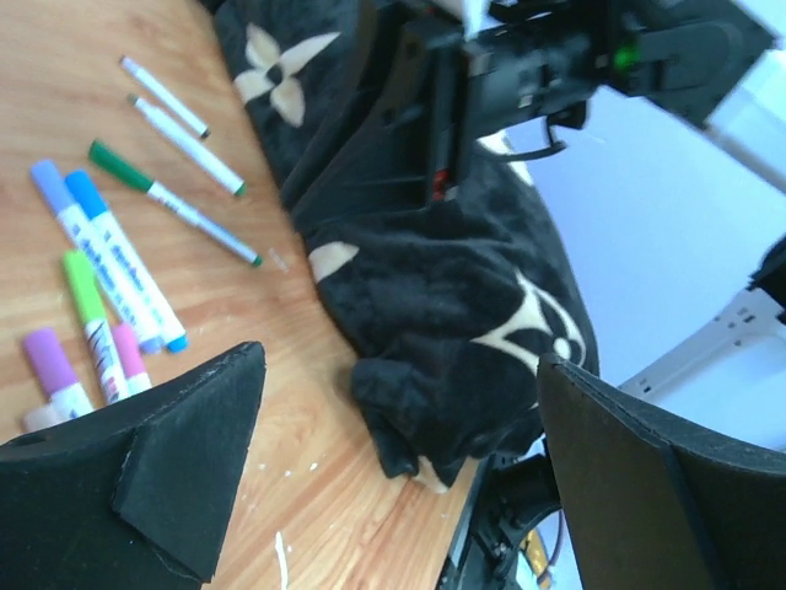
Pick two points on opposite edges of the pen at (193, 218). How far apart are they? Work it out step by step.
Physical size ≈ 13.9 cm
Edges: (91, 147), (259, 264)
Apparent size = √((259 - 91)² + (264 - 147)²) = 205 px
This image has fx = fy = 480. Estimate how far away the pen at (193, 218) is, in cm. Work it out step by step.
Depth = focal length · physical size / apparent size = 480 · 13.9 / 205 = 32.5 cm
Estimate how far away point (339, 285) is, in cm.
44.7
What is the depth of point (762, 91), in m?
0.274
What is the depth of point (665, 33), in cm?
24.7
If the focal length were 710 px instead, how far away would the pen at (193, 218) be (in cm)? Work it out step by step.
Depth = focal length · physical size / apparent size = 710 · 13.9 / 205 = 48.1 cm
